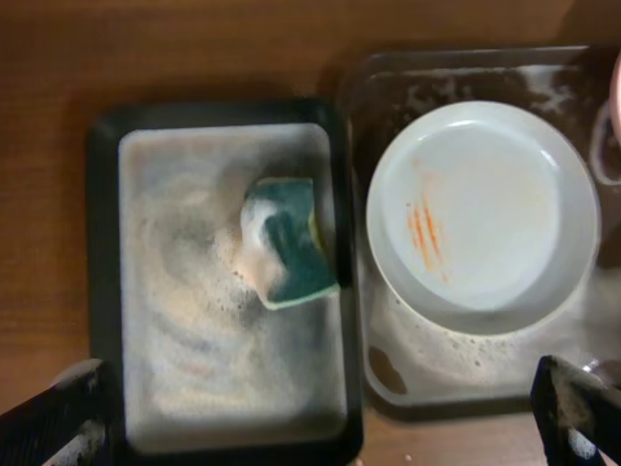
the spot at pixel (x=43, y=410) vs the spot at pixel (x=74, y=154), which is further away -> My answer is the spot at pixel (x=74, y=154).
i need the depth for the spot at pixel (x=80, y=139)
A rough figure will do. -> The depth is 35 cm.
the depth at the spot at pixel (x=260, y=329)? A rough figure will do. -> Its depth is about 33 cm.
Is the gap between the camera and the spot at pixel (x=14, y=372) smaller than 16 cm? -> No
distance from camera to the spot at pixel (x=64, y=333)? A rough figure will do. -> The depth is 33 cm.
